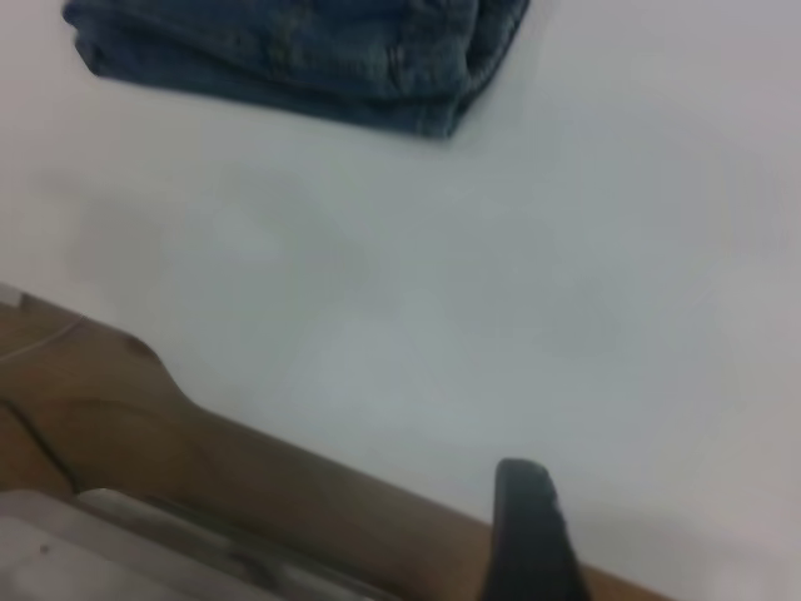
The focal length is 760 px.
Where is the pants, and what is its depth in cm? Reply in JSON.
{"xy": [314, 56], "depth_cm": 45.1}
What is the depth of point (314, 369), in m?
0.446
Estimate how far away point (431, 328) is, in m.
0.446
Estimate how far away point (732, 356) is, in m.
0.431
